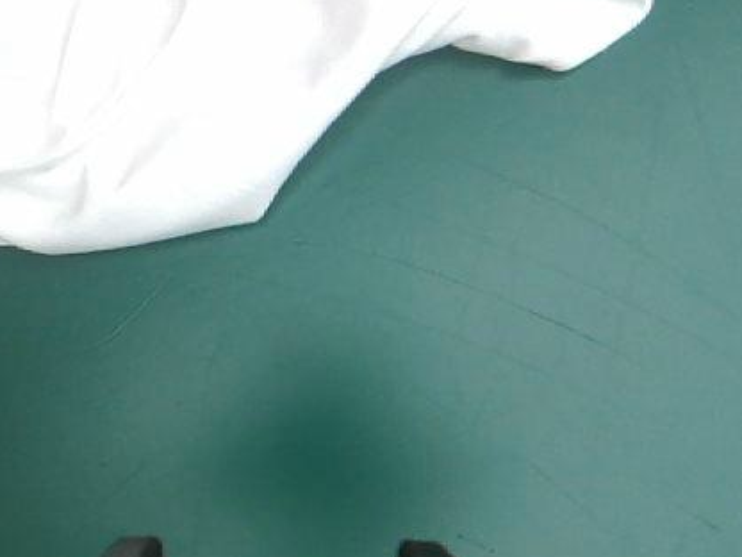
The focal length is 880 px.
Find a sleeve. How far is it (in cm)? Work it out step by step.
Position in the image: (552, 27)
Edge pixels: (452, 27), (632, 27)
Span in pixels = 632 − 452 = 180 px
Physical span ≈ 5.0 cm
Distance from the camera = focal length × physical span / span in pixels = 880 × 5.0 / 180 = 24.4 cm
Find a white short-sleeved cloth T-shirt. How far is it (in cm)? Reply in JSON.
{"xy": [45, 116], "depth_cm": 24.8}
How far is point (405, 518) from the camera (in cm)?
25.1
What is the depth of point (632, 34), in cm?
24.6
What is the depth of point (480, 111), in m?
0.248
